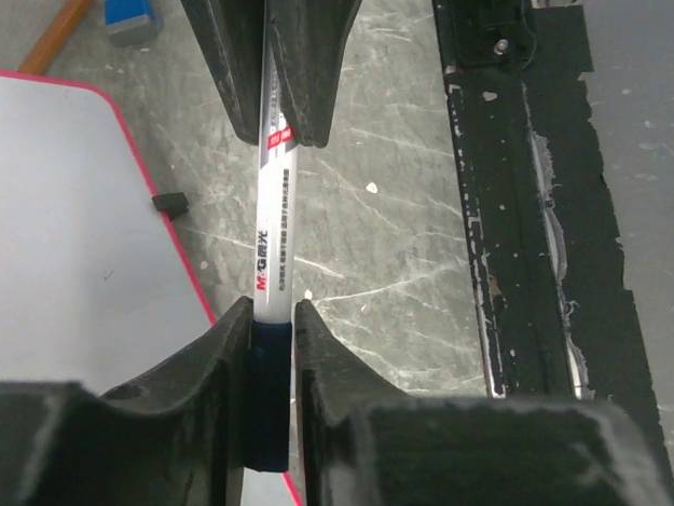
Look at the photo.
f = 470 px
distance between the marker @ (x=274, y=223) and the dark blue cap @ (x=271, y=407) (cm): 5
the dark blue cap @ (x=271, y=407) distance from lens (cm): 12
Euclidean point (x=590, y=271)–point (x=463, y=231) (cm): 10
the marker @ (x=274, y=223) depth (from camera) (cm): 12
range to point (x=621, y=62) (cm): 42
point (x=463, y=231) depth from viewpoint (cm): 40
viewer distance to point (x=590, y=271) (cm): 38
